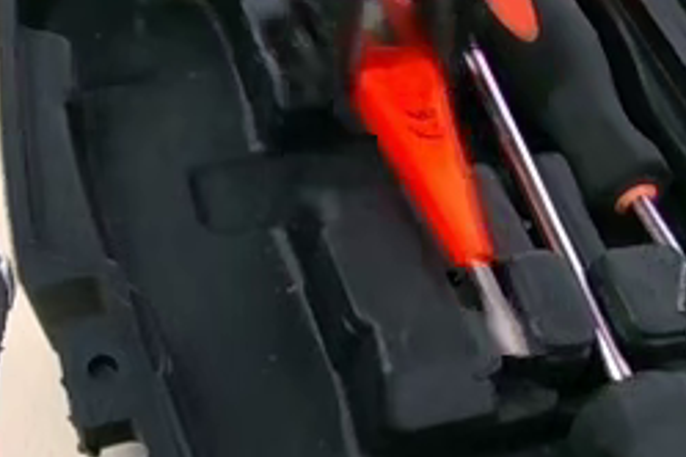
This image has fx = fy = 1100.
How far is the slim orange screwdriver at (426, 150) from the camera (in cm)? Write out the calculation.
True size ~ 1.4 cm
Edges: (388, 163), (459, 139)
Size in the image = sqrt((459 - 388)**2 + (163 - 139)**2) = 75 px
Distance from the camera = focal length * true size / size in the image = 1100 * 1.4 / 75 = 20.5 cm
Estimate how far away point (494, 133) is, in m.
0.226
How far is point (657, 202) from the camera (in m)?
0.219
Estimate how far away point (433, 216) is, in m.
0.202
